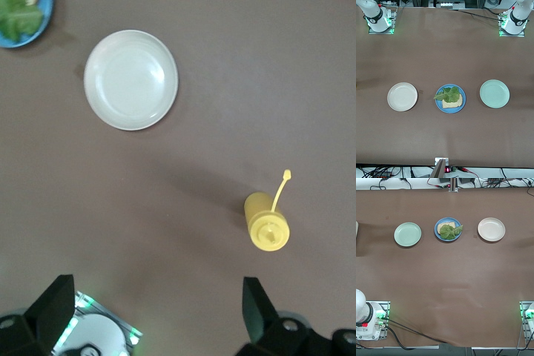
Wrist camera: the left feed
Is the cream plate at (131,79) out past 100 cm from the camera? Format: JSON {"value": false}
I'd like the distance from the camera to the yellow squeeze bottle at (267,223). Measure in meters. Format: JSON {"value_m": 0.454}
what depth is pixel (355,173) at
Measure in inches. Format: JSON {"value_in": 22.6}
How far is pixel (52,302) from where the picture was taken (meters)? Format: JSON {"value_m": 0.124}
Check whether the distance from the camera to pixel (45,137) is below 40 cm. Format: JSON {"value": false}
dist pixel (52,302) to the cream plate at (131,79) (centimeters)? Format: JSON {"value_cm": 55.6}
